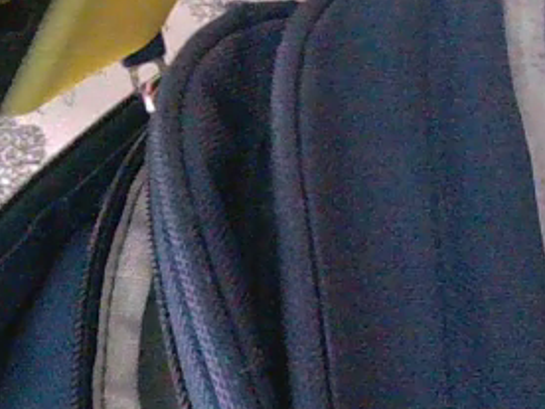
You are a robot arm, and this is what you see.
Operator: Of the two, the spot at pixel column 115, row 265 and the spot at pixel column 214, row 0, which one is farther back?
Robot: spot at pixel column 214, row 0
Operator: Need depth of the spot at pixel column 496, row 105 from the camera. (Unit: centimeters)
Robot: 14.8
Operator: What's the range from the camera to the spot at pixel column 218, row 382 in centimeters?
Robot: 9.7
